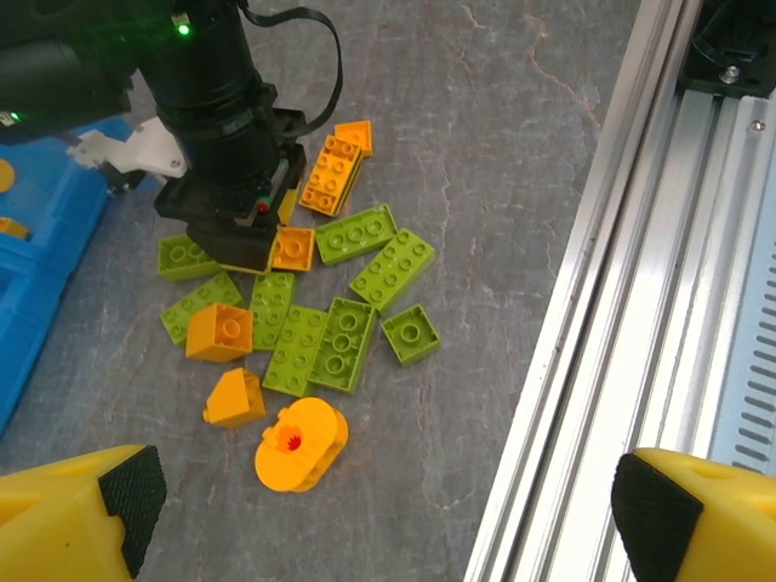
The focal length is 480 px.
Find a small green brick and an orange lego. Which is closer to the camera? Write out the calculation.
Small green brick: at (220, 290), depth ≈ 38.3 cm
Orange lego: at (300, 448), depth ≈ 30.5 cm
Compare the depths: 30.5 < 38.3
Closer: orange lego
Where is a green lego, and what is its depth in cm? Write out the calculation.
Location: (405, 260)
Edge pixels: (365, 300), (422, 240)
Span in pixels = √((422 − 365)² + (300 − 240)²) = 83 px
True span ≈ 6.2 cm
Depth = focal length × true span ÷ span in pixels = 480 × 6.2 ÷ 83 = 35.9 cm
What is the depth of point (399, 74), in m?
0.45
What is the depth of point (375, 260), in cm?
36.2
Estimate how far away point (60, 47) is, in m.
0.20
